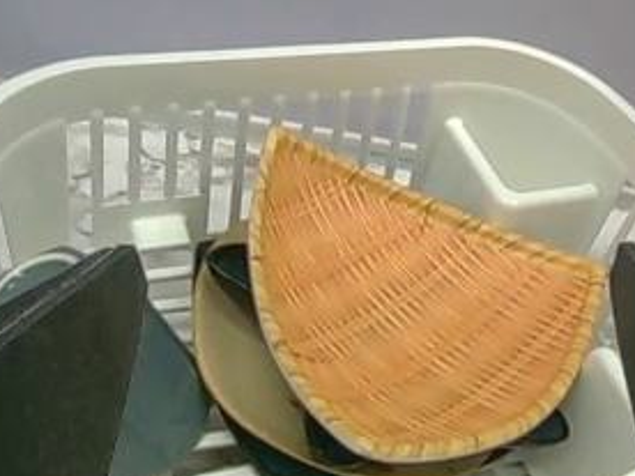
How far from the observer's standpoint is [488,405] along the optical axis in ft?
1.570

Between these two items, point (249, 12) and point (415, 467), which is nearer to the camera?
point (415, 467)

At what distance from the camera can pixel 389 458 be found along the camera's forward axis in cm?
40.8

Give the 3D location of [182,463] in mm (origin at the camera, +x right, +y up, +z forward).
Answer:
(-72, -121, 513)

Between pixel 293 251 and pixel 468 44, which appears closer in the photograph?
pixel 293 251

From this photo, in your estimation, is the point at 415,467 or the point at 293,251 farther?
the point at 293,251

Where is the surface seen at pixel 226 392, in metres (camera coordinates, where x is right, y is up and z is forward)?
(-0.046, -0.079, 0.483)

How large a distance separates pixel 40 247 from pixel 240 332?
129mm

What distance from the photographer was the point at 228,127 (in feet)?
1.855

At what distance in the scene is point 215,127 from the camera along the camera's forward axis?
563mm

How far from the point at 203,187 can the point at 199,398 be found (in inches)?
6.01

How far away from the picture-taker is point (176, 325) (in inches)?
20.73

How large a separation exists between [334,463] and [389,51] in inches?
10.34

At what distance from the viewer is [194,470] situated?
513 millimetres

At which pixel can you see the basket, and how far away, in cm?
(362, 63), 56.8 cm

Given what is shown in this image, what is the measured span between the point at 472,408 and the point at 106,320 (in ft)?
1.196

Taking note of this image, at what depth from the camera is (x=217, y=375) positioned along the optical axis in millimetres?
487

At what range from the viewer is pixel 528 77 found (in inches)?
23.56
